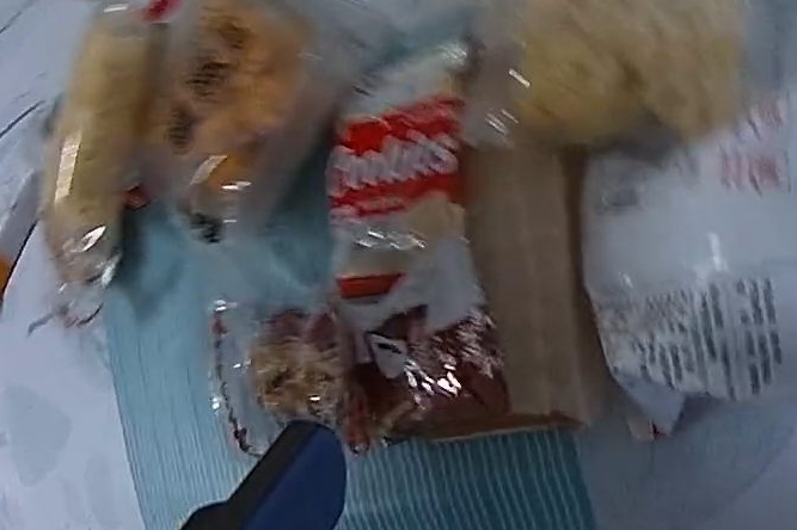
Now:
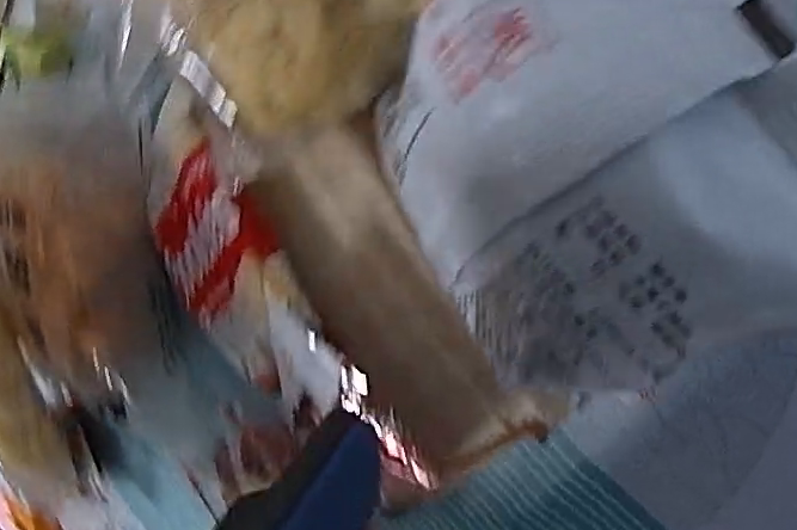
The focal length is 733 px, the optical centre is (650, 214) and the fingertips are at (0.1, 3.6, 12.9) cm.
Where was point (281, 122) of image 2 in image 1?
[542, 125]
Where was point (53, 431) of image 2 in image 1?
[115, 204]
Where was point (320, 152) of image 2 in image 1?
[530, 158]
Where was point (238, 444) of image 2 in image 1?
[315, 318]
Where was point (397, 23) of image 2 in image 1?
[652, 114]
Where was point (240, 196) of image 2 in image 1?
[460, 151]
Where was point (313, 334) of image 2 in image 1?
[469, 272]
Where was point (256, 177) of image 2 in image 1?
[490, 147]
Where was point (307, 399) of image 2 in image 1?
[418, 313]
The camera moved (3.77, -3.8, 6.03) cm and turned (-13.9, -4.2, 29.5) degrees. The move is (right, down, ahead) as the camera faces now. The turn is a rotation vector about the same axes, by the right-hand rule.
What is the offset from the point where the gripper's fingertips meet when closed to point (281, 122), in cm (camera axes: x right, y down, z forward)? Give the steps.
Same point in image 1: (542, 125)
Lens distortion: too large to triangulate
Estimated depth: about 13.7 cm
Right of the camera: about -7.6 cm
Down from the camera: about -1.9 cm
From the fingertips = (right, down, depth) - fingertips = (-7.6, -1.9, 13.7) - (0.1, 3.6, 12.9) = (-7.7, -5.5, 0.8) cm
Between the fingers? no
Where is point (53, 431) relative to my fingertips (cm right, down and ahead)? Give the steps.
Same point in image 1: (115, 204)
Lens distortion: too large to triangulate
Estimated depth: about 19.3 cm
Right of the camera: about -22.0 cm
Down from the camera: about 8.0 cm
From the fingertips = (right, down, depth) - fingertips = (-22.0, 8.0, 19.3) - (0.1, 3.6, 12.9) = (-22.1, 4.4, 6.4) cm
Between the fingers? no
